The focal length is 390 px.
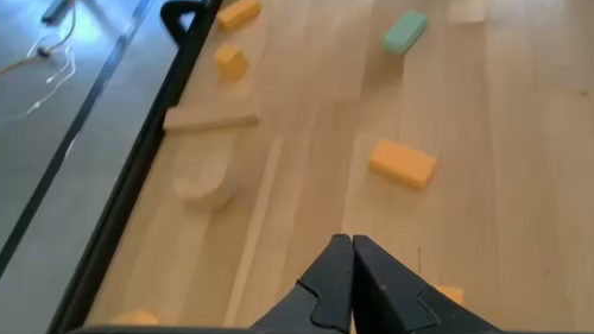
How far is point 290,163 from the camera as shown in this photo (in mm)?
427

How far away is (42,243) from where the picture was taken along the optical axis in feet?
5.009

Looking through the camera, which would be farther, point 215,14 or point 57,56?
point 57,56

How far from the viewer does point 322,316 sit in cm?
6.1

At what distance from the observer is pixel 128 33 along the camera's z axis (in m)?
2.278

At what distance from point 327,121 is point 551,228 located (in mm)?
249

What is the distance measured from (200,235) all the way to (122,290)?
9.2cm

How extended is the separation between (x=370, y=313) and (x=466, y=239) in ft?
0.944

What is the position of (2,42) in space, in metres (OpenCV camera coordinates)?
(-1.892, -0.800, 2.596)

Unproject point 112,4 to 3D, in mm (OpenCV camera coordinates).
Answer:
(-1170, -1031, 2541)

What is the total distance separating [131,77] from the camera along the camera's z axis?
201.6 centimetres

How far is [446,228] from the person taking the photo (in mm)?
341

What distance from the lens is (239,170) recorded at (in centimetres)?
43.7

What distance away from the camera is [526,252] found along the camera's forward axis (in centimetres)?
31.2

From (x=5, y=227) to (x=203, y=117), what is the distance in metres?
1.616

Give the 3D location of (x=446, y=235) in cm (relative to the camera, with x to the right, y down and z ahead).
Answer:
(13.5, 6.2, 33.7)

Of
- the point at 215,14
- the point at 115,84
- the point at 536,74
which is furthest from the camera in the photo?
the point at 115,84

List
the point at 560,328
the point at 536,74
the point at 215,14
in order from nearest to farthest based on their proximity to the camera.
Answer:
the point at 560,328 < the point at 536,74 < the point at 215,14

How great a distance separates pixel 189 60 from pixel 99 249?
0.287 meters

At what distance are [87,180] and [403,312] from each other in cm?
184.1

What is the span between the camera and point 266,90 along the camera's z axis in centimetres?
50.0

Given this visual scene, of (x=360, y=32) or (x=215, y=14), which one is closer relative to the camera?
(x=360, y=32)

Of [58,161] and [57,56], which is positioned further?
[57,56]
